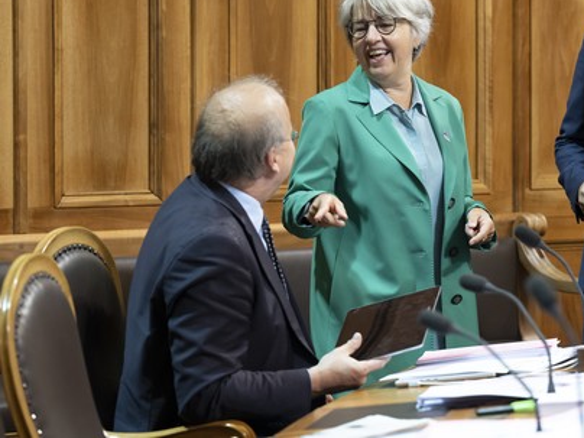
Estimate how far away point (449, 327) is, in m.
3.877
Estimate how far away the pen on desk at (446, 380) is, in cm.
503.5
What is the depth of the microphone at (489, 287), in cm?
418.7
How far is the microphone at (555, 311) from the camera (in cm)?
358.4
